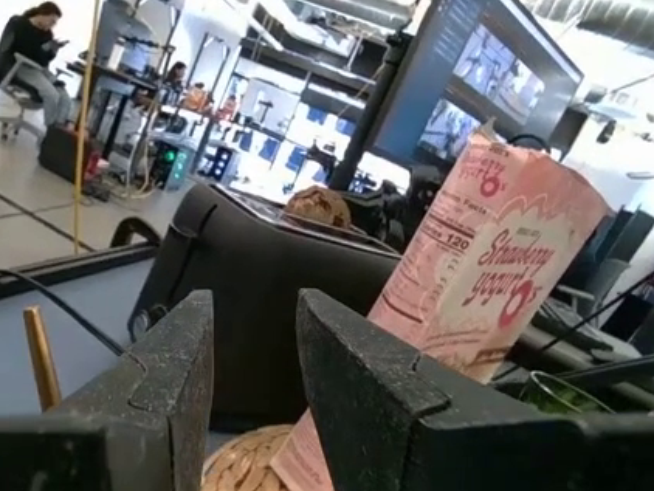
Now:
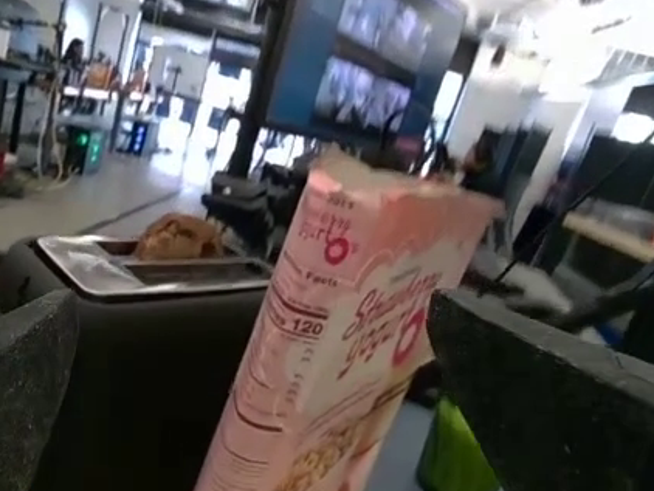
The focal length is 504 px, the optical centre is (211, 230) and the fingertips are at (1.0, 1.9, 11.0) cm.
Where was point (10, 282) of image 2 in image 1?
[195, 211]
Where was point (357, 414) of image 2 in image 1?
[463, 357]
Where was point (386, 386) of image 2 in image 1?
[488, 344]
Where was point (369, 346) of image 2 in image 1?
[488, 289]
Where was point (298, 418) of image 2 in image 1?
[433, 319]
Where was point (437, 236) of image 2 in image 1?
[559, 208]
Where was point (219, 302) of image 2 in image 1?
[352, 254]
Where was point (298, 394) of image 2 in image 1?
[439, 296]
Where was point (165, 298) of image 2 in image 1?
[316, 238]
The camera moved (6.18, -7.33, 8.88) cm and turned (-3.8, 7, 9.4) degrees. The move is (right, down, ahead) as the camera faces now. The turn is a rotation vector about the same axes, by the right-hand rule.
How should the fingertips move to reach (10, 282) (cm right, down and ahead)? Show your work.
Same point in image 1: (195, 211)
Lens distortion: small
With the camera's turn undone = (195, 211) rotated by (3.8, -7, -9.4) degrees = (127, 185)
Disparity in x = 127 - 10 = 117 px
Pixels from centre = 127 - 211 = -84 px
Depth = (focal length · move right - pixels from centre · move ahead) / disparity = (504 · 6.18 - (-84) · 8.88) / 117 = (3114.72 - (-745.92)) / 117 = 3860.64 / 117 = 33.0 cm
Right of the camera = (x - centre x) · depth / focal length = (10 - 211) · 33.0 / 504 = -13.2 cm
Down from the camera = (y - centre y) · depth / focal length = (282 - 230) · 33.0 / 504 = 3.4 cm
From the fingertips = (right, down, depth) - fingertips = (-13.2, 3.4, 33.0) - (1.0, 1.9, 11.0) = (-14.2, 1.5, 22.0) cm
Would closing now pinch that exact spot? no
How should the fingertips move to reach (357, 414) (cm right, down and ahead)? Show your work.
Same point in image 1: (463, 357)
Lens distortion: small
With the camera's turn undone = (463, 357) rotated by (3.8, -7, -9.4) degrees = (401, 281)
Disparity in y = 281 - 414 = -133 px
Pixels from centre = 281 - 230 = 51 px
Depth = (focal length · move down - pixels from centre · move ahead) / disparity = (504 · (-7.33) - 51 · 8.88) / (-133) = (-3694.32 - 452.88) / (-133) = -4147.2 / (-133) = 31.2 cm
Right of the camera = (x - centre x) · depth / focal length = (357 - 211) · 31.2 / 504 = 9.0 cm
Down from the camera = (y - centre y) · depth / focal length = (414 - 230) · 31.2 / 504 = 11.4 cm
From the fingertips = (right, down, depth) - fingertips = (9.0, 11.4, 31.2) - (1.0, 1.9, 11.0) = (8.0, 9.5, 20.2) cm
Would closing now pinch that exact spot? no
